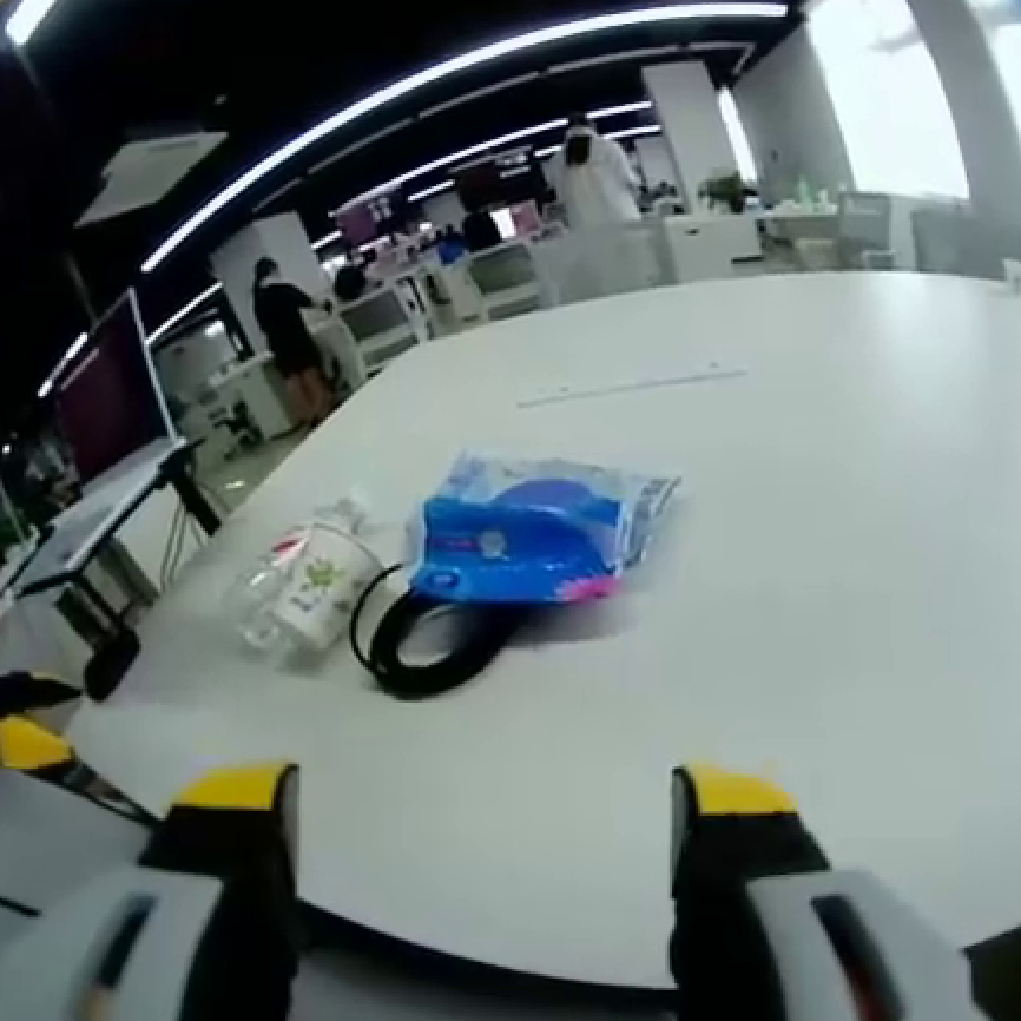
Can you estimate how long the white paper cup at 333,564 is in centimeters? Answer in a sentence. -> Physically, the white paper cup at 333,564 is about 8.2 cm in length.
The monitor at 109,399 or the blue-and-white pack at 512,529, farther from camera? Answer in a sentence. -> Of the monitor at 109,399 and the blue-and-white pack at 512,529, the one sitting further away is the monitor.
